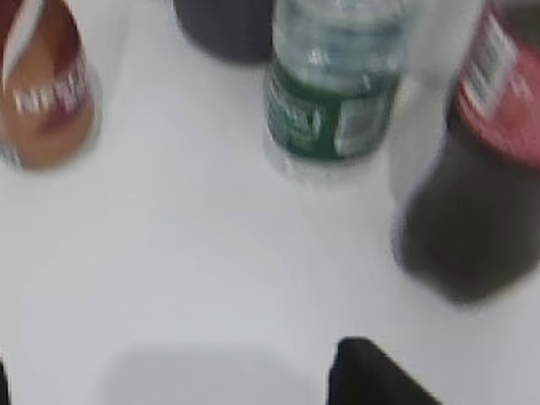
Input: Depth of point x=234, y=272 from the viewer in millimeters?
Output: Judging by eye, point x=234, y=272 is 345 mm from the camera.
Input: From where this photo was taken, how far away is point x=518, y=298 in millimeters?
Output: The estimated depth of point x=518, y=298 from the camera is 344 mm.
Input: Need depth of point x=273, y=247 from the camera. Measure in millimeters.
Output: The camera depth at point x=273, y=247 is 353 mm.
